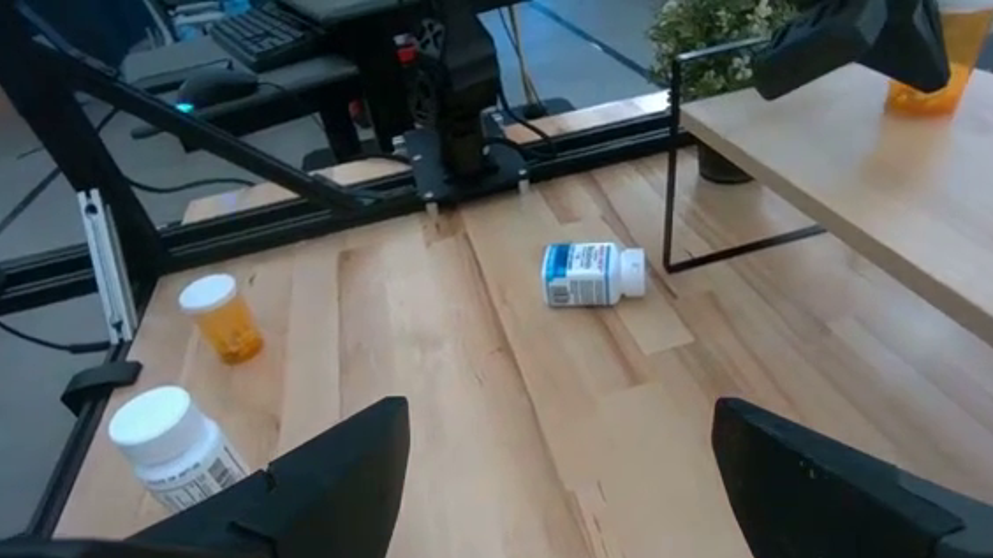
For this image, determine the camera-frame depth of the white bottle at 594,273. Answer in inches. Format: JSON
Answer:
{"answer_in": 18.1}
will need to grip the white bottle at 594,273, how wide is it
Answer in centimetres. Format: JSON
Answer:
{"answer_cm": 5.1}
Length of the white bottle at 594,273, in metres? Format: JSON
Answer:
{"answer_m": 0.083}
